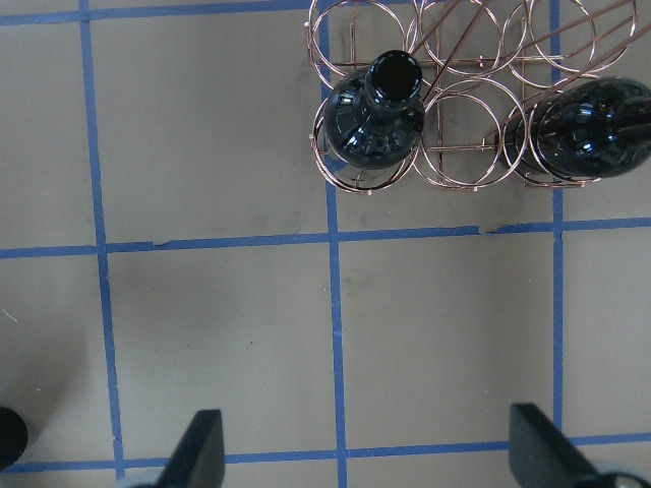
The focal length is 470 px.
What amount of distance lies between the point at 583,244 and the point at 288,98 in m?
0.347

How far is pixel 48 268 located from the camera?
0.496 metres

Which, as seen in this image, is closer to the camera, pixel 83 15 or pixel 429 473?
pixel 83 15

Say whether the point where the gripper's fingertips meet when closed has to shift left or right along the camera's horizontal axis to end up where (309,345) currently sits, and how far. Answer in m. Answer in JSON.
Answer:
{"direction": "left", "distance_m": 0.034}

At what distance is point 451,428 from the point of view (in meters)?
0.516

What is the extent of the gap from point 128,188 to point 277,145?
0.161 metres

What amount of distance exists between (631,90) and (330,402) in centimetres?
39.6

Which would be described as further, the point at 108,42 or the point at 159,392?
the point at 159,392

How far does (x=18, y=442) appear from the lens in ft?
1.594

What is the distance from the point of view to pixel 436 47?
0.480 m

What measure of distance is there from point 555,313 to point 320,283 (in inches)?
10.05

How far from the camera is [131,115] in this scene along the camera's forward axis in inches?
19.01

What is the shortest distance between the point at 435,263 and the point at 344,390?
170 millimetres

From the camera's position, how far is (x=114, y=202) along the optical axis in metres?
0.491

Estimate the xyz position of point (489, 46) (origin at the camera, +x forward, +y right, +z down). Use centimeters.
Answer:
(48.0, 16.2, -19.9)

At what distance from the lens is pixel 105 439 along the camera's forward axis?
20.22 inches

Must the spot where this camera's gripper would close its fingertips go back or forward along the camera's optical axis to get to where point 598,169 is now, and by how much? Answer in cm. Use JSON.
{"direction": "forward", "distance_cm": 17.6}

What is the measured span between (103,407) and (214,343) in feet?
0.465

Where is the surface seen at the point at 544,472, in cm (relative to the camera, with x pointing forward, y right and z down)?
(12.2, 5.5, 6.0)

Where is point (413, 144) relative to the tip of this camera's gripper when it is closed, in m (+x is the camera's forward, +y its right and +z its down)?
(0.170, 0.047, -0.128)

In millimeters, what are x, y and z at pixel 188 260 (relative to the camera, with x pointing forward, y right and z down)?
(497, -151, 21)

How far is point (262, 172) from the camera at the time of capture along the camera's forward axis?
0.489m

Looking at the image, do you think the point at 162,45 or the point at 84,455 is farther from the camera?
the point at 84,455

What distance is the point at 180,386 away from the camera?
509 millimetres

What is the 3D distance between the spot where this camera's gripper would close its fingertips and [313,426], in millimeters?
384
